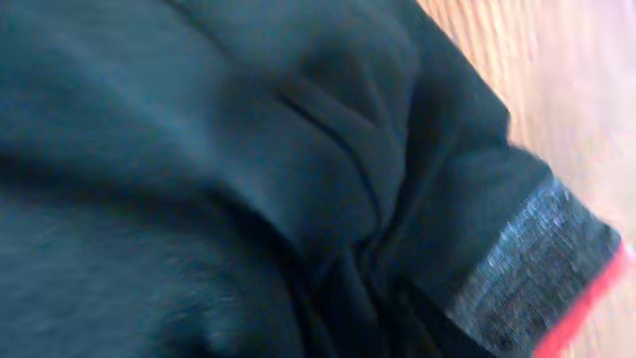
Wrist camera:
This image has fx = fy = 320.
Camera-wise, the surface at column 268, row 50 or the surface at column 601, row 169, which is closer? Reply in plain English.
It's the surface at column 268, row 50.
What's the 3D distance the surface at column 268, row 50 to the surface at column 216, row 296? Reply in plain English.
Straight line: 9.7 cm.
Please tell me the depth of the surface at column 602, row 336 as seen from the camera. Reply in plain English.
Its depth is about 19.1 cm.
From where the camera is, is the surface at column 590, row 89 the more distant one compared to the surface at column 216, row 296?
yep
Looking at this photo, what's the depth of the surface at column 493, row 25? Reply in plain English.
It's roughly 18.0 cm from the lens.
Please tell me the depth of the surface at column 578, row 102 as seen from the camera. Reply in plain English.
20.0 cm from the camera.
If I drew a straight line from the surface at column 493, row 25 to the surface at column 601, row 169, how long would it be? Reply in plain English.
About 11.7 cm apart.
